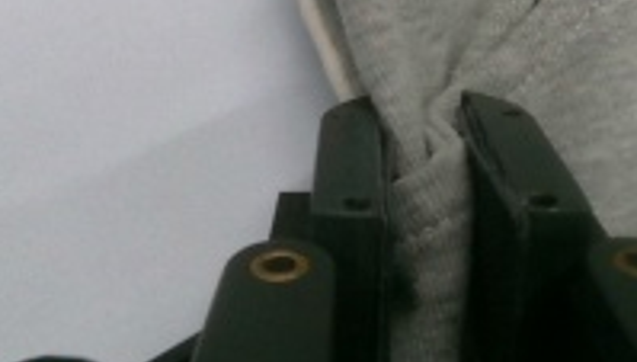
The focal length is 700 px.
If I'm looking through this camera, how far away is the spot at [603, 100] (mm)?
Estimated at 109 mm.
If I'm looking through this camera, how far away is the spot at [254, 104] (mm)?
Estimated at 116 mm.
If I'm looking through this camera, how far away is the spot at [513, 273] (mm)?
Estimated at 79 mm.
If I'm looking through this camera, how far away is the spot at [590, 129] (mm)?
Estimated at 106 mm.
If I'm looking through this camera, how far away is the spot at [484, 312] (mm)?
Estimated at 88 mm.
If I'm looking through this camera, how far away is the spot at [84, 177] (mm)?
Estimated at 110 mm.
